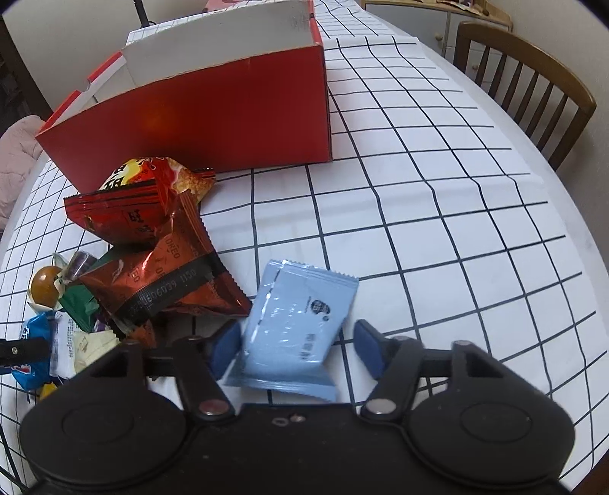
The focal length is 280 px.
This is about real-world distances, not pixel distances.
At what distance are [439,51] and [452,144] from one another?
0.779 meters

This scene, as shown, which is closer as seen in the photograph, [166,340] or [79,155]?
[166,340]

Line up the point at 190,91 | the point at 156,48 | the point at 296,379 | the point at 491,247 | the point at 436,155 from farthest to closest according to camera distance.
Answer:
the point at 156,48 → the point at 436,155 → the point at 491,247 → the point at 190,91 → the point at 296,379

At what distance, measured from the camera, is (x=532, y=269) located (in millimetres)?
168

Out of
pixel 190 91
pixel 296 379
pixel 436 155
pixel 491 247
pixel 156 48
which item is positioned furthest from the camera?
pixel 156 48

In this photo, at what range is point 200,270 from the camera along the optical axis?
0.154 m

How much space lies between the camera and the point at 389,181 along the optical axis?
0.723 feet

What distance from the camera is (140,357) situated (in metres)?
0.074

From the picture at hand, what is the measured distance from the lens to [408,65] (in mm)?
326

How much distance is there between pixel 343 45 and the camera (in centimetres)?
35.6

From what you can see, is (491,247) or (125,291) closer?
(125,291)

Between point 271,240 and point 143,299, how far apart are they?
0.102 meters

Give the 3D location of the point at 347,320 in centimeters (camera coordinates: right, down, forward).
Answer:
(3.0, 3.8, 17.1)

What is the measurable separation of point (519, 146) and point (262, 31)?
1.133 feet

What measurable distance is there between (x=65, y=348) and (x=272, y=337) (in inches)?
7.12

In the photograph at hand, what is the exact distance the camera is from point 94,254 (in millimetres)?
221

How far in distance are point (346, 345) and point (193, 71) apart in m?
0.200

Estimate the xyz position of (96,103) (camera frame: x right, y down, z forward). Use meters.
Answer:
(-0.254, -0.195, 0.246)

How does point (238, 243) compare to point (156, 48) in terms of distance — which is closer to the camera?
point (238, 243)

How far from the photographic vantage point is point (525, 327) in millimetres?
150

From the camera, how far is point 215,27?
10.53 inches

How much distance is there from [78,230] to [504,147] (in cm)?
47.2

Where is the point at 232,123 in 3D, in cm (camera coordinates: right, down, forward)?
(-5.0, -10.2, 19.2)
